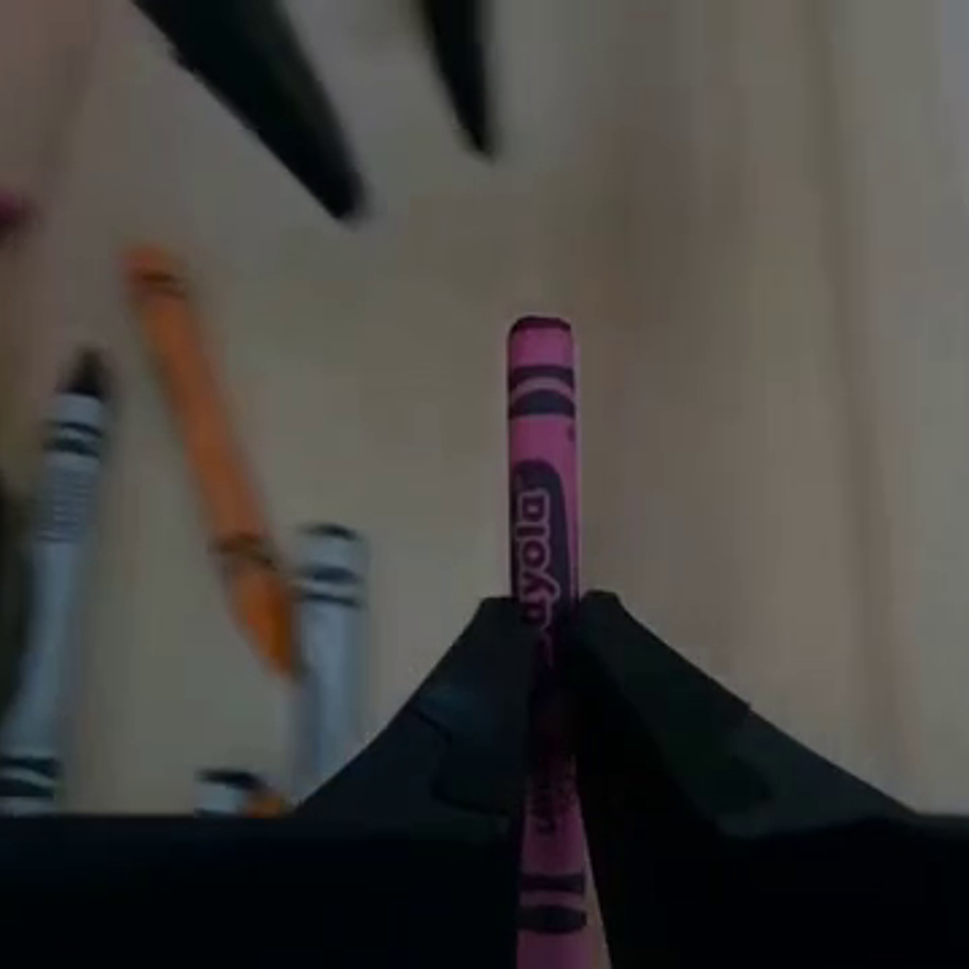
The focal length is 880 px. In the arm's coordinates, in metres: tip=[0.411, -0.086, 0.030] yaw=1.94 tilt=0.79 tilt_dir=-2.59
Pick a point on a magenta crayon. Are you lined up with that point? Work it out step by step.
Magenta crayon: pixel (539, 442)
Going straight down, the gripper lands at: (562, 683)
Offset right in the image ~ 0.001 m
Offset up in the image ~ 0.021 m
Image right, in the arm's axes = (cos(yaw), sin(yaw)) = (cos(1.94), sin(1.94)) = (-0.361, 0.933)
Image up, in the arm's axes = (-sin(yaw), cos(yaw)) = (-0.933, -0.361)
Move = offset right * image right + offset up * image up = 0.001 * (-0.361, 0.933) + 0.021 * (-0.933, -0.361) = (-0.020, -0.007) m
New position = tip + move = (0.411, -0.086) + (-0.020, -0.007) = (0.391, -0.093) m
Length of the move = sqrt((-0.020)**2 + (-0.007)**2) = 0.021 m
Lined up (within 0.02 m)? 0.021 >= 0.02, so no
